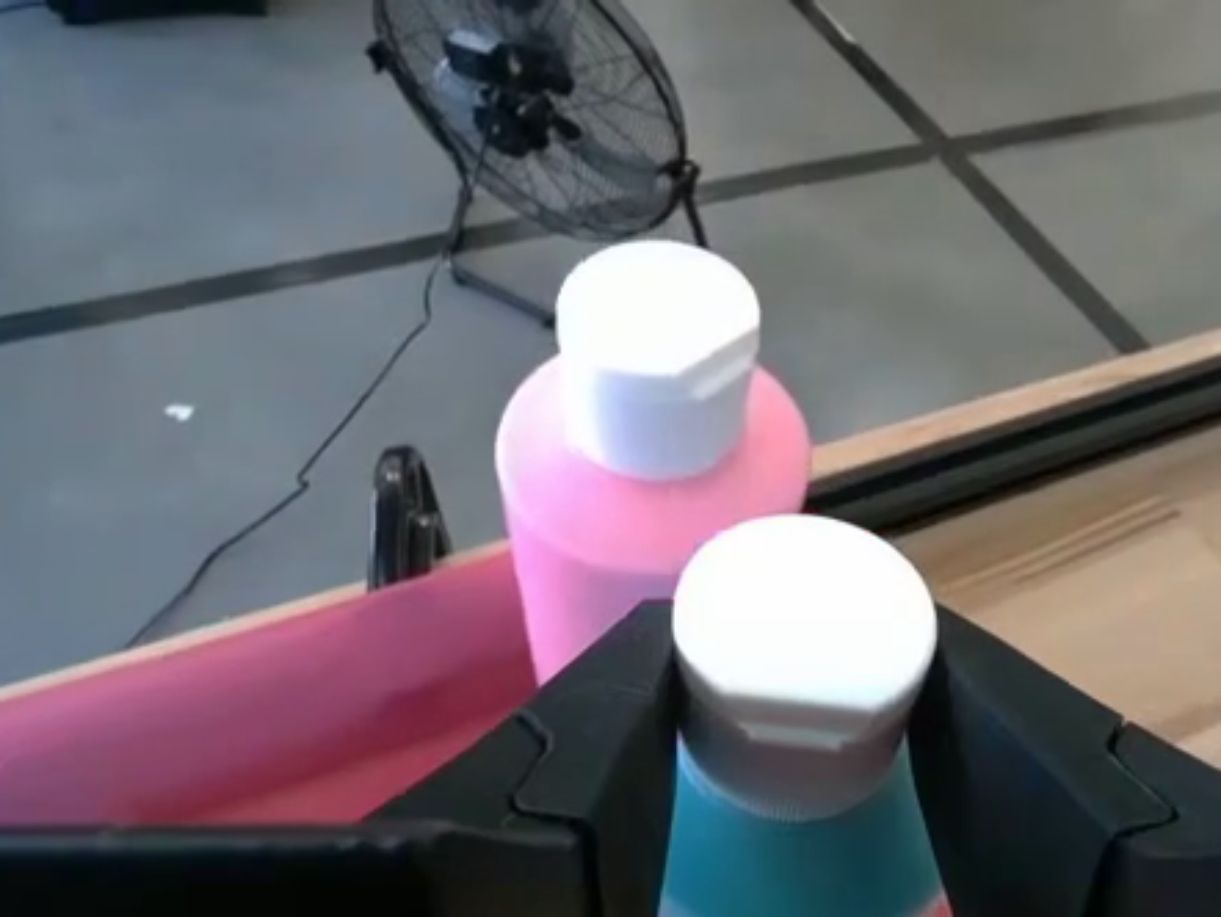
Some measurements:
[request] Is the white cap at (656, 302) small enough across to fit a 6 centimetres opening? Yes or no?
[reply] Yes
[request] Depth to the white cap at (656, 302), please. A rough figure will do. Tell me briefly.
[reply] It's about 12 centimetres away.
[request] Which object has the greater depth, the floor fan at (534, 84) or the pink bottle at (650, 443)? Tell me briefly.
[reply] The more distant is the floor fan.
